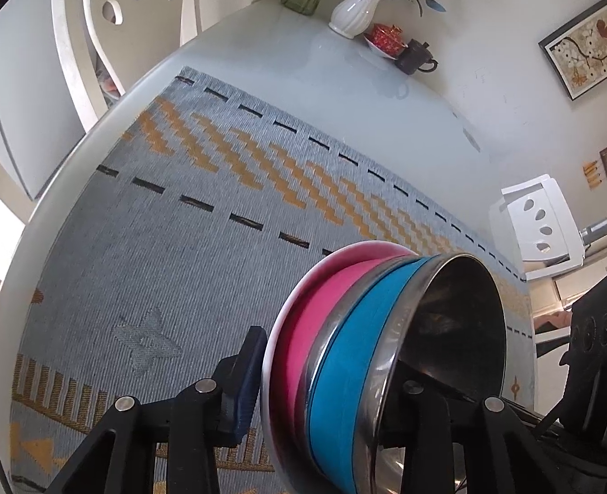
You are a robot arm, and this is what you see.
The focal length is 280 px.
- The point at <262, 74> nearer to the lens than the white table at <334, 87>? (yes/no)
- Yes.
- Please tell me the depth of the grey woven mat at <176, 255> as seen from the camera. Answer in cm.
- 16.7 cm.
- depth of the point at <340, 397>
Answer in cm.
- 7.6 cm.
